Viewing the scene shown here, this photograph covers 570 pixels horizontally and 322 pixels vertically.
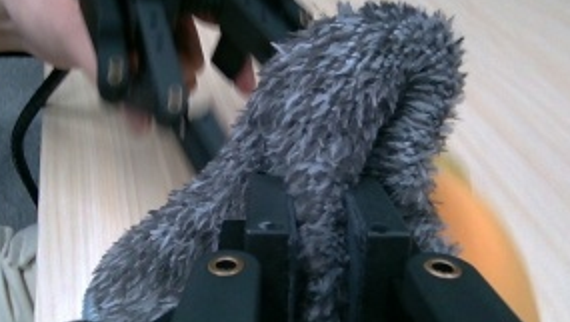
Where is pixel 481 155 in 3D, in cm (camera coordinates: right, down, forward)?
(13.6, -0.4, 30.8)

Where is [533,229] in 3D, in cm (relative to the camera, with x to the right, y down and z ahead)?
(14.8, 4.1, 26.6)

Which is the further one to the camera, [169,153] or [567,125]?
[567,125]

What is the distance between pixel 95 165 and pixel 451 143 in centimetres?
24.9

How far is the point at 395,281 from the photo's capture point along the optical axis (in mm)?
71

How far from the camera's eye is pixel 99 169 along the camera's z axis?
0.286m

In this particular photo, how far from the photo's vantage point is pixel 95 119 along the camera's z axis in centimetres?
32.0

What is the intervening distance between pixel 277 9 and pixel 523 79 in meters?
0.271

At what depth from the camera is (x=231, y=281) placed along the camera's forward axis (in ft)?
0.205

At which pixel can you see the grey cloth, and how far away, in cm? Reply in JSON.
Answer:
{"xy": [343, 115], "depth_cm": 7.9}

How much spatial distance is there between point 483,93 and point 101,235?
0.304 m

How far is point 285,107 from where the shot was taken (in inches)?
3.24

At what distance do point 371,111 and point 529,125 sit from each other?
0.301m

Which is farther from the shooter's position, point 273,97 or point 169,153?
point 169,153

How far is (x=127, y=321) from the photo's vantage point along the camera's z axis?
0.085 m

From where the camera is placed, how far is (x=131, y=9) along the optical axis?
15.9 cm

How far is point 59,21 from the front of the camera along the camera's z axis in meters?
0.226

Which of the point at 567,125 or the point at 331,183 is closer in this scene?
the point at 331,183
